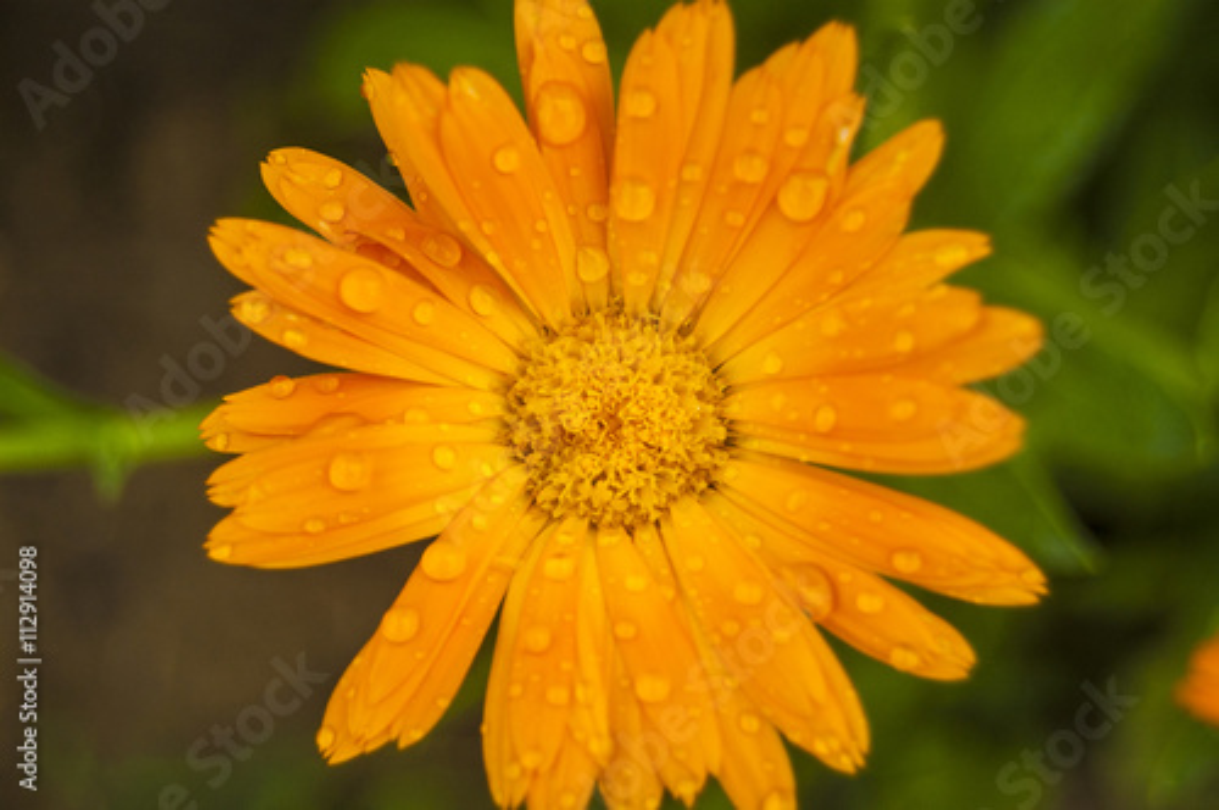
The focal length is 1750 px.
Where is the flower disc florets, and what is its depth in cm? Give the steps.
Position in the image: (615, 420)
Edges: (508, 401), (725, 435)
Size in pixels = sqrt((725 - 508)^2 + (435 - 401)^2) = 220 px
True size: about 1.7 cm
Distance = focal length * true size / size in pixels = 1750 * 1.7 / 220 = 13.5 cm
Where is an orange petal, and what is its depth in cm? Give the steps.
Position in the image: (883, 530)
Edges: (722, 472), (1044, 589)
Size in pixels = sqrt((1044 - 722)^2 + (589 - 472)^2) = 343 px
True size: about 2.3 cm
Distance = focal length * true size / size in pixels = 1750 * 2.3 / 343 = 11.7 cm
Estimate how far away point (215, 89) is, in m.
0.178
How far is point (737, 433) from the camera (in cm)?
13.2
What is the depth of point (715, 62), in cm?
11.7
